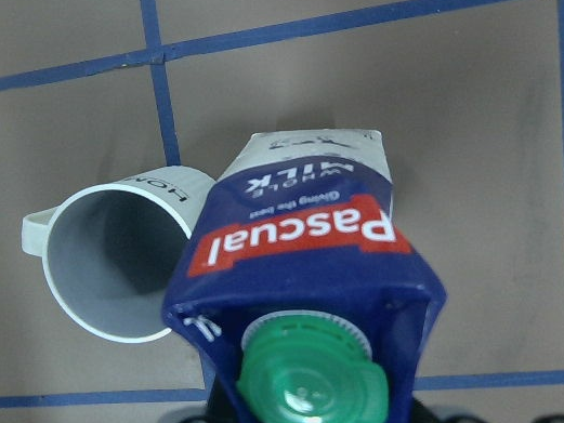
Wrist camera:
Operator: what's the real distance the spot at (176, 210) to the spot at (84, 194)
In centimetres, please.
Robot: Roughly 4.5 cm
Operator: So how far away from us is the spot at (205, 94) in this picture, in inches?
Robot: Roughly 12.6 in
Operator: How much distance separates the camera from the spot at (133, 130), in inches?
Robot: Roughly 13.0 in
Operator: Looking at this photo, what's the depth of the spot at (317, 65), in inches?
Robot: Roughly 12.1 in
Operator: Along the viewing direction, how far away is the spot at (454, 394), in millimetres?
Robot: Roughly 341 mm
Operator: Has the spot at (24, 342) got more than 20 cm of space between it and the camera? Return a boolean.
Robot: True
